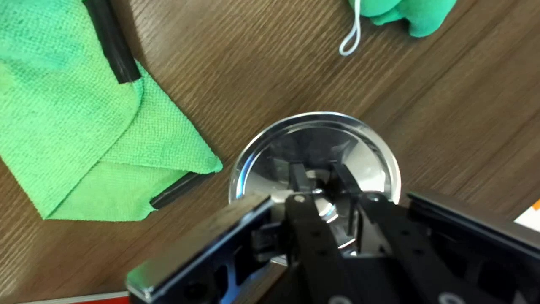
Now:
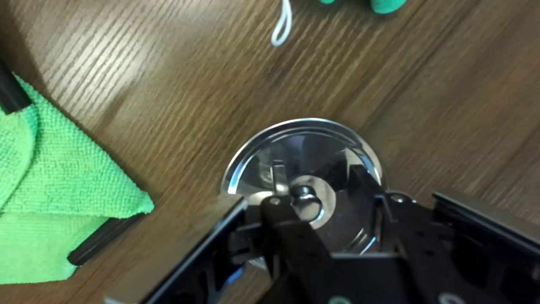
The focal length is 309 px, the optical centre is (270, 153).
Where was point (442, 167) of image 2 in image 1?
[442, 158]
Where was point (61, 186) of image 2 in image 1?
[151, 145]
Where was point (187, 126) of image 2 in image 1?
[255, 107]
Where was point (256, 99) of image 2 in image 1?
[311, 91]
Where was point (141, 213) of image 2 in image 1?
[214, 171]
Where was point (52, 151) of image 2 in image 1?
[148, 116]
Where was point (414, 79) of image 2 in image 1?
[431, 88]
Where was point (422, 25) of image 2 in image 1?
[443, 48]
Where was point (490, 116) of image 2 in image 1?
[482, 122]
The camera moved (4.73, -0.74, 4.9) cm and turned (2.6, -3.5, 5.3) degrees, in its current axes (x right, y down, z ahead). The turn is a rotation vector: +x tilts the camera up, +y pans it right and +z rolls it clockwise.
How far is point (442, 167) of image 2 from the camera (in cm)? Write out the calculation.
Match in image 1: (442, 158)
Lens distortion: small
With the camera's turn undone = (442, 158) rotated by (-2.6, 3.5, -5.3) degrees = (468, 155)
Shift in x = 468 − 442 = 26 px
Pixels from centre = 468 − 270 = 198 px
Depth = (focal length × move right − pixels from centre × move ahead) / shift = (309 × 4.73 − 198 × 4.9) / 26 = (1461.57 − 970.2) / 26 = 491.37 / 26 = 18.9 cm
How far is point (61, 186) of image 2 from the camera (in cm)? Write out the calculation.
Match in image 1: (151, 145)
Lens distortion: small
With the camera's turn undone = (151, 145) rotated by (-2.6, 3.5, -5.3) degrees = (173, 169)
Shift in x = 173 − 61 = 112 px
Pixels from centre = 173 − 270 = -97 px
Depth = (focal length × move right − pixels from centre × move ahead) / shift = (309 × 4.73 − (-97) × 4.9) / 112 = (1461.57 − (-475.3)) / 112 = 1936.87 / 112 = 17.3 cm
